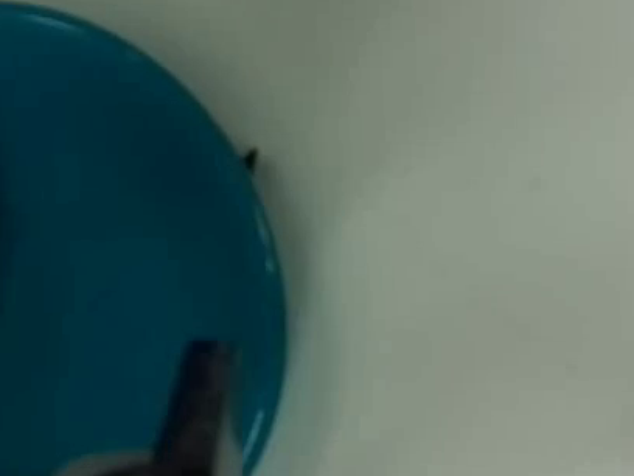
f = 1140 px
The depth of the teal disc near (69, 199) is 7.4 in.
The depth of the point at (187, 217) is 7.1 in.
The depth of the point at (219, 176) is 7.0 in.
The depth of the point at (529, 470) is 7.2 in.
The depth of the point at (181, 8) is 7.3 in.
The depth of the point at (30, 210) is 7.5 in.
